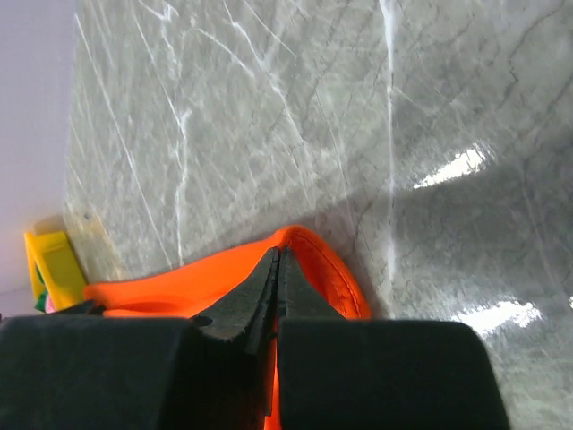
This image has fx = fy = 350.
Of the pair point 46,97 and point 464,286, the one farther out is point 46,97.
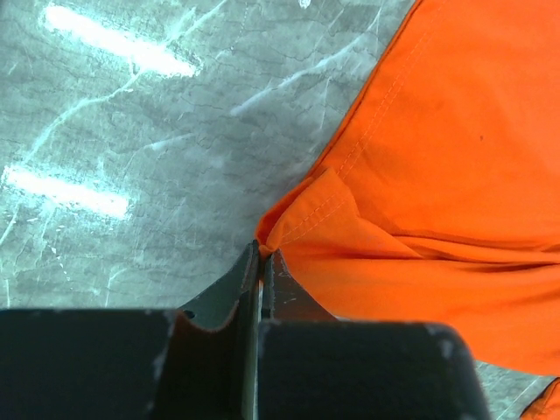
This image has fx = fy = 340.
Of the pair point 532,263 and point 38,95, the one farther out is point 532,263.
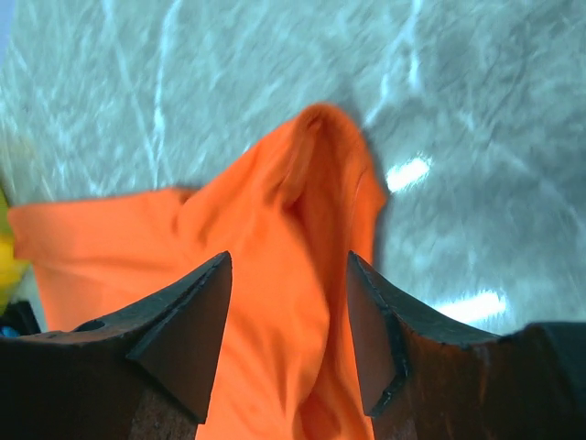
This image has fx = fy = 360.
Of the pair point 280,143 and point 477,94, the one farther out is point 280,143.
